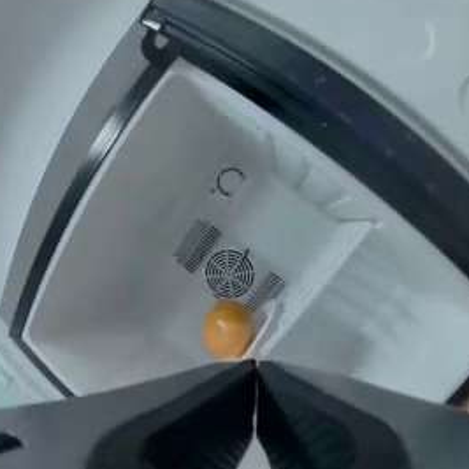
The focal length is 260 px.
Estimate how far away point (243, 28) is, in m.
0.15
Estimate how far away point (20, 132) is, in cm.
61.0
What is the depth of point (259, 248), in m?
0.43
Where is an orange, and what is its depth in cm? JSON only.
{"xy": [227, 327], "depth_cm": 30.4}
